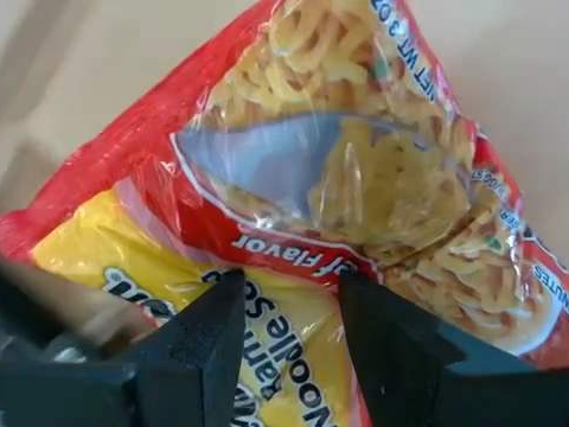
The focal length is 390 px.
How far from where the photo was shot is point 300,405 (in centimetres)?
10.7

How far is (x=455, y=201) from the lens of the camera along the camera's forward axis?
0.09 m

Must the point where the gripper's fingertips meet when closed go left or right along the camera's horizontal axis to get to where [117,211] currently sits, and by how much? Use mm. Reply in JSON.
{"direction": "left", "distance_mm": 41}

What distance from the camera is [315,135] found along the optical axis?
0.08 metres

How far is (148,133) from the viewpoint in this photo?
3.38 inches

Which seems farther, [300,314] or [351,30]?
[300,314]

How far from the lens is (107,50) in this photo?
0.374 ft

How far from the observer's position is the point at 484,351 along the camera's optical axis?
0.06 metres

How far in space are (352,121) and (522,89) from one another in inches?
2.22

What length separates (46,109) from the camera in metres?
0.12

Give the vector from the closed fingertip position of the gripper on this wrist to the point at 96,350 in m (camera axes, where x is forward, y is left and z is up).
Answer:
(0.039, 0.078, -0.035)

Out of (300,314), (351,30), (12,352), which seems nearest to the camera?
(351,30)

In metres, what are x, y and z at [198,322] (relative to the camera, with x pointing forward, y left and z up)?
(0.071, 0.016, -0.021)

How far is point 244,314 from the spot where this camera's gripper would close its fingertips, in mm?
20

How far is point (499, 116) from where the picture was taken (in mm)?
109

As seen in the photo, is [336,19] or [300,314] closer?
[336,19]

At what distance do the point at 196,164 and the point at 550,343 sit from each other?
0.09m

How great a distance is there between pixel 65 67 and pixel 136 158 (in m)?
0.06

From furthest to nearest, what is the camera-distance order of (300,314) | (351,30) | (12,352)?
(12,352) > (300,314) > (351,30)

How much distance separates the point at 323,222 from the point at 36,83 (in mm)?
106

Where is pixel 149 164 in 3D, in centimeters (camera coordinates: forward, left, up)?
(8.4, 3.0, 1.1)

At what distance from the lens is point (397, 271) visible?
93 mm

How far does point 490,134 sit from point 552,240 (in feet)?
0.12

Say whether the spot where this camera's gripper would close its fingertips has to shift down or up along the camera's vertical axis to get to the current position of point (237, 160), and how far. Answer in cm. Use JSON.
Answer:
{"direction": "up", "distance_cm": 3.1}

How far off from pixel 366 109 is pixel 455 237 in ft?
0.12

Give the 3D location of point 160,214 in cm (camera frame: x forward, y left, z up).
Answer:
(8.5, 2.8, 0.0)

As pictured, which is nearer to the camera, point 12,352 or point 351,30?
point 351,30
